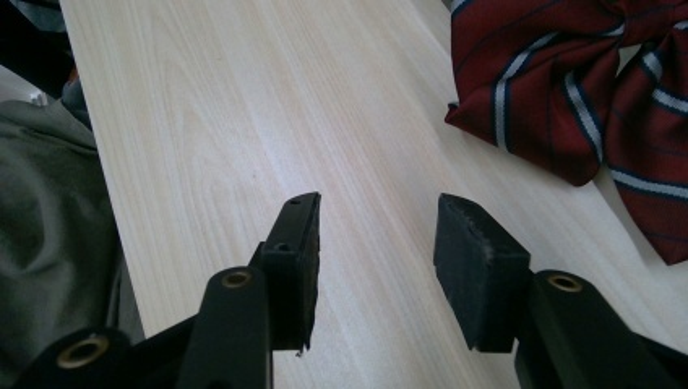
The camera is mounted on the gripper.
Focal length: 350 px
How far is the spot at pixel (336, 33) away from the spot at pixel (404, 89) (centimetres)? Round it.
It comes to 5 centimetres.

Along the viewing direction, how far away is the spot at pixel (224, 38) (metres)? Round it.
It's roughly 0.22 metres from the lens.

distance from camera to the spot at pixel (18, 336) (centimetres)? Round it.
About 25 centimetres.

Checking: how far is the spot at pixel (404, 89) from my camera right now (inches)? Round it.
7 inches from the camera.

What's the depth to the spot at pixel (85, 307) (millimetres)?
268 millimetres or so.

